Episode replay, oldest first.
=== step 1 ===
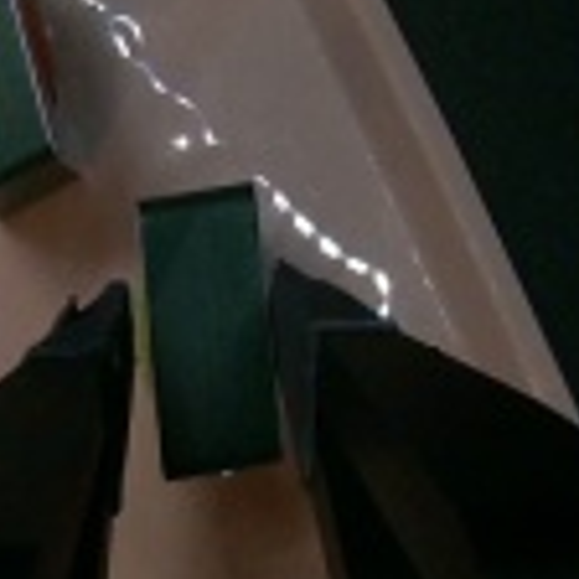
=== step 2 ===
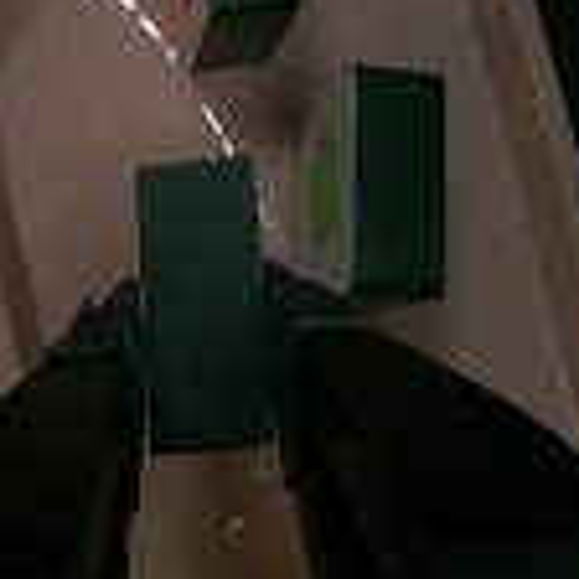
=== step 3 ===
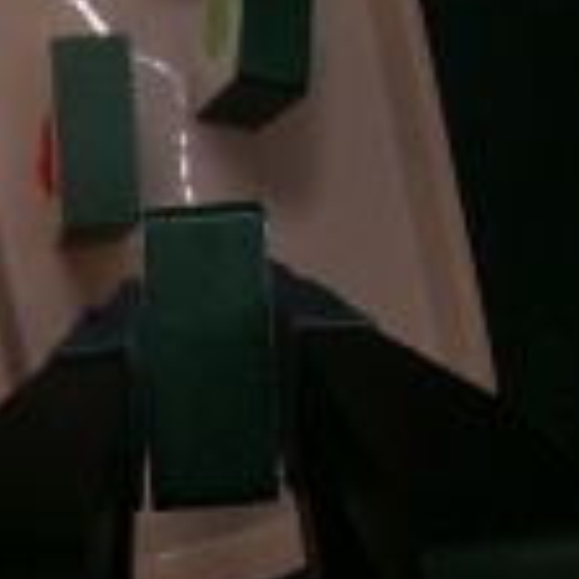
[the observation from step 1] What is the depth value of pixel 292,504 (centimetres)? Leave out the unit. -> 17.7
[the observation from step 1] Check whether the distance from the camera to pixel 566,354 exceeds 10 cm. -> Yes.
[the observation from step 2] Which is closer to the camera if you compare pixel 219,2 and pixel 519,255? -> pixel 219,2
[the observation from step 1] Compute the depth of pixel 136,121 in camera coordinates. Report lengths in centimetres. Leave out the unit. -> 17.1
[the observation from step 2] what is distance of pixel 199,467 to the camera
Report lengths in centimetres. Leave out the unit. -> 19.8
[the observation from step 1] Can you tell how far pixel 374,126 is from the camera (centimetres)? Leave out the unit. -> 17.6
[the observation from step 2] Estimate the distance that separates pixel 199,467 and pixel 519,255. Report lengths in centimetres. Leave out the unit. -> 9.2
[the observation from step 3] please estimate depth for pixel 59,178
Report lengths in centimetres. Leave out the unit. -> 19.1
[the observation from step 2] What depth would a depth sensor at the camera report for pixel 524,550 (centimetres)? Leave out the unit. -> 7.7
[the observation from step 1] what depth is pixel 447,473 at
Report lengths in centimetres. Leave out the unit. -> 8.6
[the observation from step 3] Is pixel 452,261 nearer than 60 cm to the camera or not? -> Yes.
